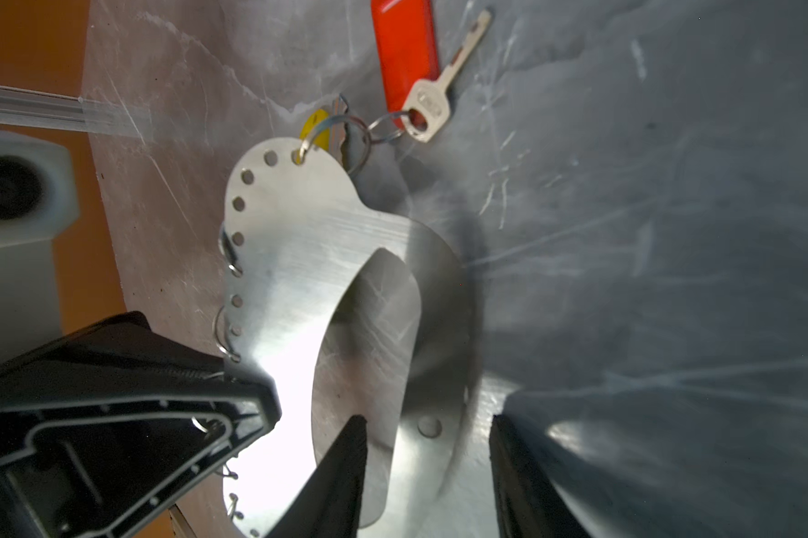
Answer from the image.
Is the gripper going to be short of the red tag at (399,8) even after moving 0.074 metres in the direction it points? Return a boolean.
False
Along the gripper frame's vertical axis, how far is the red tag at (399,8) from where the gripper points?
0.108 metres up
